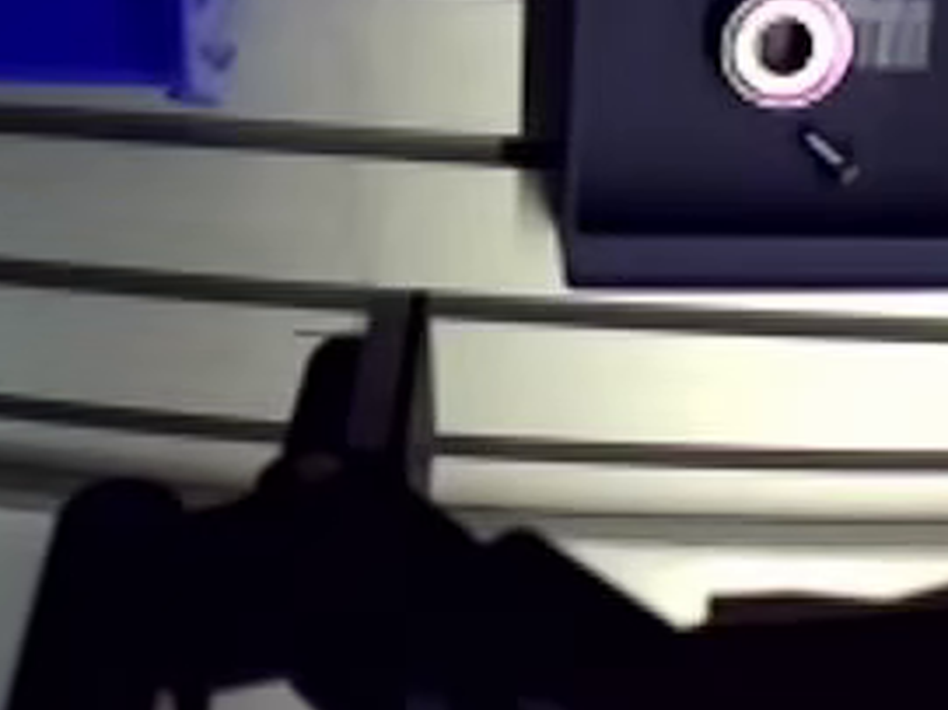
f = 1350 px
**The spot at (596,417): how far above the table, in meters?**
It's 0.000 m up.

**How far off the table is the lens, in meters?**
It's 0.348 m up.

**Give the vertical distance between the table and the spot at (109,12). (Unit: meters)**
It's 0.018 m up.

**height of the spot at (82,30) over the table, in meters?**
It's 0.025 m up.

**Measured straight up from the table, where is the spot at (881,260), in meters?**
It's 0.029 m up.

